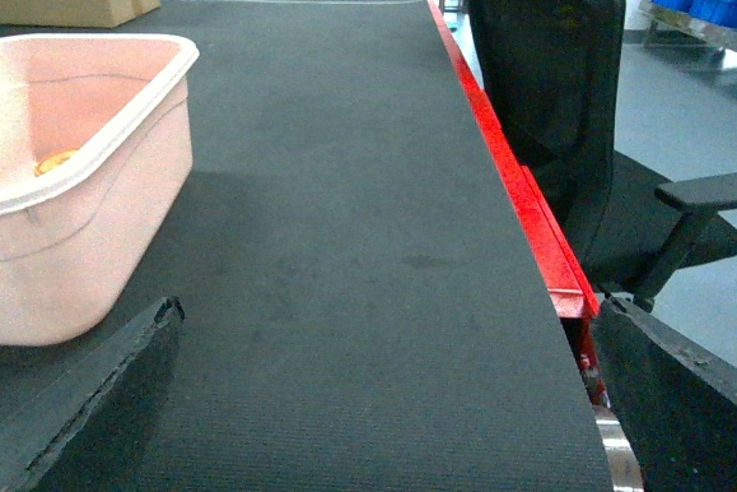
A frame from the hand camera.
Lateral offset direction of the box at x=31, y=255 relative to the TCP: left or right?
left

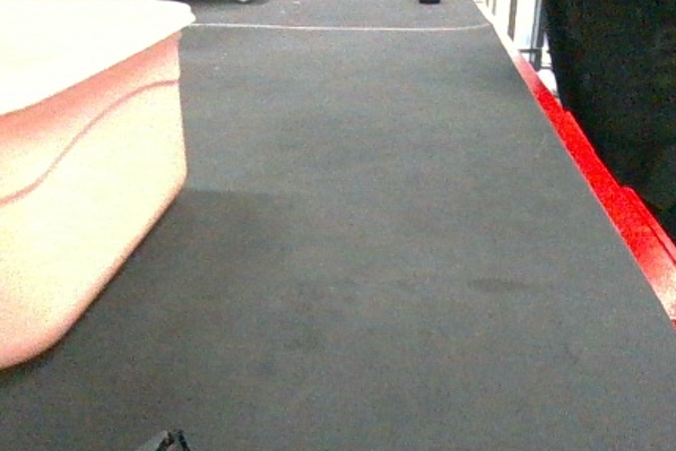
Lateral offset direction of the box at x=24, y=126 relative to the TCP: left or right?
left

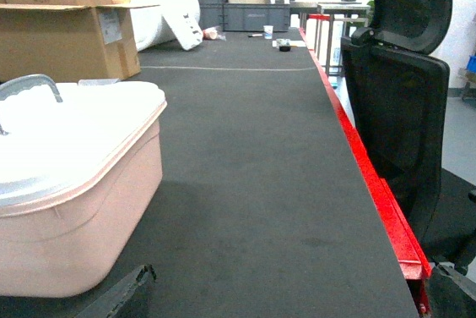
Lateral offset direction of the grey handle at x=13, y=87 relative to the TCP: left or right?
left

